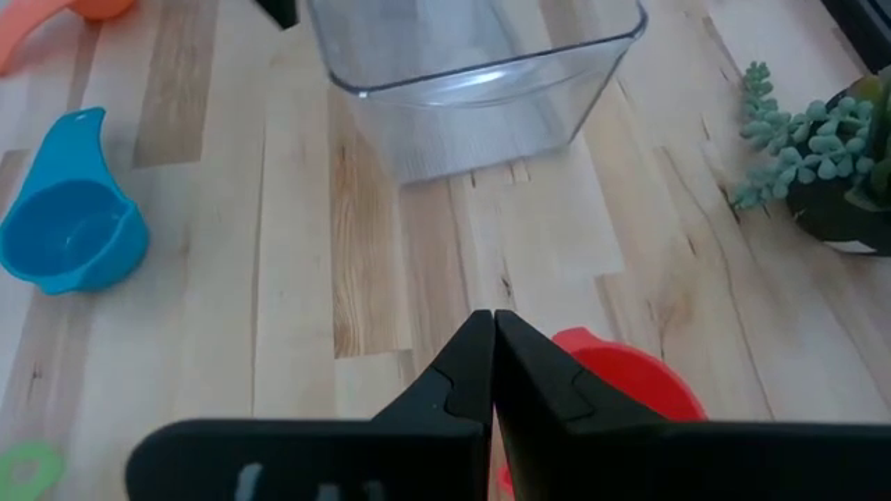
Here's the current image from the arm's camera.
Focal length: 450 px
> How far should you strafe to line up with the red cup near (635, 373)? Use cm. Answer in JSON. Positive means left.
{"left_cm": -7.1}
> From the jaws, how far left or right is the blue measuring cup near (73, 230)? Use cm. Answer in JSON. Use signs: + is left.
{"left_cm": 23.9}
> What forward distance along the gripper's axis separates the fingertips from the red cup near (635, 373)? Use cm. Answer in JSON.
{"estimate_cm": 7.5}
> Estimate how much forward motion is left before the fingertips draw level with the blue measuring cup near (73, 230). Use cm. Answer in JSON.
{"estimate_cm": 16.1}
